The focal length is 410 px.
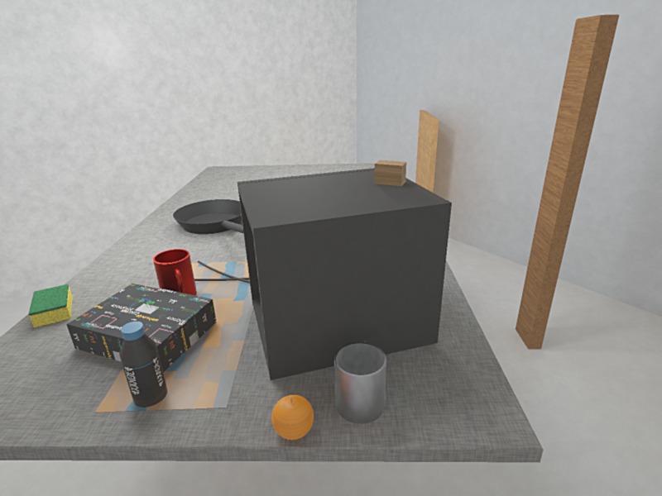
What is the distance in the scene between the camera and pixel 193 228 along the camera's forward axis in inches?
50.35

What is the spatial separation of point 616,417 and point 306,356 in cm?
172.3

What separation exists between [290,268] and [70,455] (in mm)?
414

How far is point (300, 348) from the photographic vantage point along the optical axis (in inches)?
27.17

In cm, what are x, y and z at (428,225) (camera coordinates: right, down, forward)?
(15.7, -3.7, 66.5)

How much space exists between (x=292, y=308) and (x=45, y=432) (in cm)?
40.6

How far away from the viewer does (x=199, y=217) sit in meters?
1.43

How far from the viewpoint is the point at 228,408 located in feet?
2.12

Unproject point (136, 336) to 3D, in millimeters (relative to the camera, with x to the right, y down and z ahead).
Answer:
(-288, 131, 612)

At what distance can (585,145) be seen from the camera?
1.72 m

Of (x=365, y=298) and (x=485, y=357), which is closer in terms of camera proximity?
(x=365, y=298)

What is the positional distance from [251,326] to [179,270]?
0.21 metres

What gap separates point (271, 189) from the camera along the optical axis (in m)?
0.75

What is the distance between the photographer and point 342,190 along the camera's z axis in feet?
2.42

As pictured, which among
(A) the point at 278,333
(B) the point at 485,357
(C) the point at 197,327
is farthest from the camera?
(C) the point at 197,327

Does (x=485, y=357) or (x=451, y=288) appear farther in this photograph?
(x=451, y=288)

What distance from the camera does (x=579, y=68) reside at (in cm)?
165.7

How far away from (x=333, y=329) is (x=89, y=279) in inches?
27.88

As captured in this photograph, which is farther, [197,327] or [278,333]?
[197,327]

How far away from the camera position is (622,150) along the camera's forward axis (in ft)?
7.63

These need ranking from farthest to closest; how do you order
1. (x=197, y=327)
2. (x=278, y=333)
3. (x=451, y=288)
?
(x=451, y=288) > (x=197, y=327) > (x=278, y=333)

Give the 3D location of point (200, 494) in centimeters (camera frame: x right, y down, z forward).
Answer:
(-46.9, 88.9, 148.7)

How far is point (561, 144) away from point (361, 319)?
1.57m
